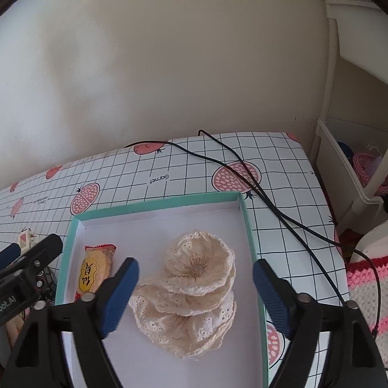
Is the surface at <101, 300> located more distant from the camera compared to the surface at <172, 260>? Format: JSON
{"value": false}
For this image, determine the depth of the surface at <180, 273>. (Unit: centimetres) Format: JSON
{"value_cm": 15.0}
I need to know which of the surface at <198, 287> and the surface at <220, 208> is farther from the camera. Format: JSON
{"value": "surface at <220, 208>"}
